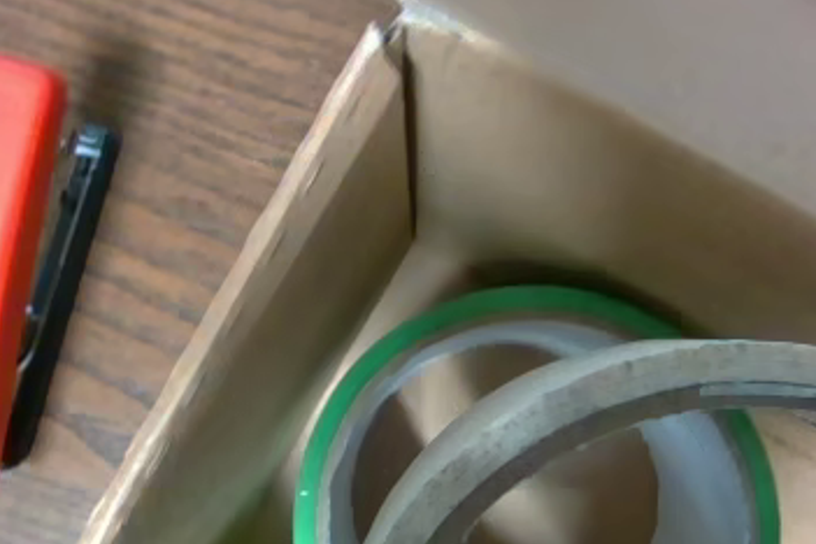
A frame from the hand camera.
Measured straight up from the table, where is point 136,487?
It's 9.9 centimeters up.
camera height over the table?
The camera is at 19.1 centimeters.
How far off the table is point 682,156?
It's 9.4 centimeters up.
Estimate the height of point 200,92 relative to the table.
It's 0.0 centimeters up.
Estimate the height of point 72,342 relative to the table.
It's 0.0 centimeters up.
